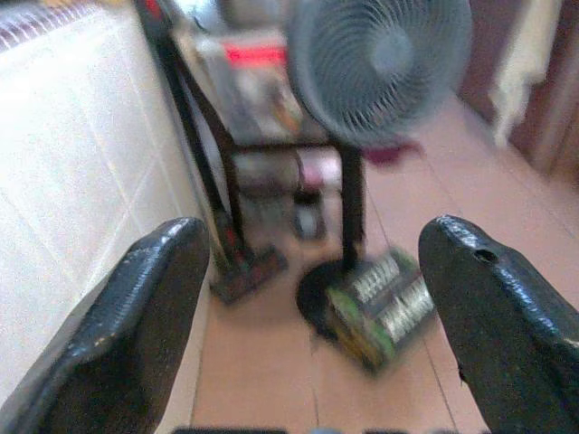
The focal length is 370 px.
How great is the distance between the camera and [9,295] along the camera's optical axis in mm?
336

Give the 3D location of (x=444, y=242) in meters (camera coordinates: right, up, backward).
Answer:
(0.036, -0.006, -0.088)

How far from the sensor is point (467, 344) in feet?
0.26

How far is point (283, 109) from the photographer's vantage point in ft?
2.59

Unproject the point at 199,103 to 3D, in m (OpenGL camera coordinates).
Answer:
(-0.206, 0.251, -0.816)

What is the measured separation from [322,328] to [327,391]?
0.14m

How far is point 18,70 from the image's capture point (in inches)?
14.78

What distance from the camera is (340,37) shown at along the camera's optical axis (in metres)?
0.45

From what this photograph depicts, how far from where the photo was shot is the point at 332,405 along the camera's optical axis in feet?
2.50

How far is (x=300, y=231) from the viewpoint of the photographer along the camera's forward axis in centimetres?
106.3

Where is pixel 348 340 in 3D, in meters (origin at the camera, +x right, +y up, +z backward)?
(0.121, -0.268, -0.794)

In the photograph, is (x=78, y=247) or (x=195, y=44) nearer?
(x=78, y=247)

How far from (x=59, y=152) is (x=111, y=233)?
0.14 meters

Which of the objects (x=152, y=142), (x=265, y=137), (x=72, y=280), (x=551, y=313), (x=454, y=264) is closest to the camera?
(x=551, y=313)

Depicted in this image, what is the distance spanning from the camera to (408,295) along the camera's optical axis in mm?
790

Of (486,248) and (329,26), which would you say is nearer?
(486,248)

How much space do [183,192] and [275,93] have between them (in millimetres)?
295

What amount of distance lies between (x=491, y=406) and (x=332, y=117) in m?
0.44

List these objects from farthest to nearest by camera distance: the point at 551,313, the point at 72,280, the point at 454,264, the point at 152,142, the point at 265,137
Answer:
the point at 265,137, the point at 152,142, the point at 72,280, the point at 454,264, the point at 551,313

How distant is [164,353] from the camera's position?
0.07m

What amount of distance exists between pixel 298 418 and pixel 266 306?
26.6cm

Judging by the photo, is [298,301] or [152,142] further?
[298,301]

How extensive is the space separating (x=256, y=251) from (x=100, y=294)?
994mm
